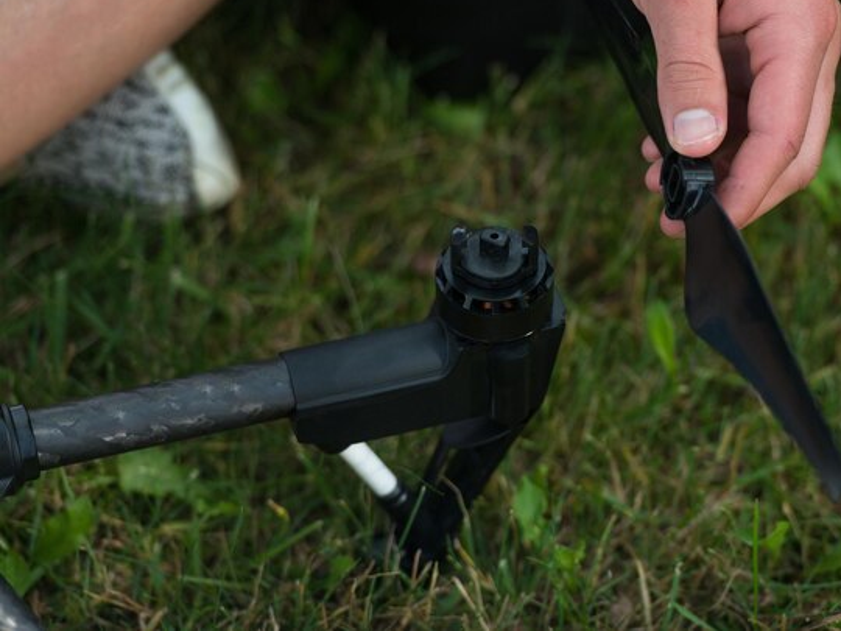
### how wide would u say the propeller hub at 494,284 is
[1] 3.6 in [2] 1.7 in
[2] 1.7 in

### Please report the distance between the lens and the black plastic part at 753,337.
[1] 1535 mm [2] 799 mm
[2] 799 mm

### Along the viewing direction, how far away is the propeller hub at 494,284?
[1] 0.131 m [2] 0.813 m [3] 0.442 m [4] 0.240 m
[2] 0.813 m

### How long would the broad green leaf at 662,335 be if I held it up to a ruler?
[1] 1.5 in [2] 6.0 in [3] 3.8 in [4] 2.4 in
[1] 1.5 in

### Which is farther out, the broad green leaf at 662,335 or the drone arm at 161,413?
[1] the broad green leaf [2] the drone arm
[1] the broad green leaf

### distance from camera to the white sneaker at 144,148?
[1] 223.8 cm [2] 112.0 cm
[2] 112.0 cm

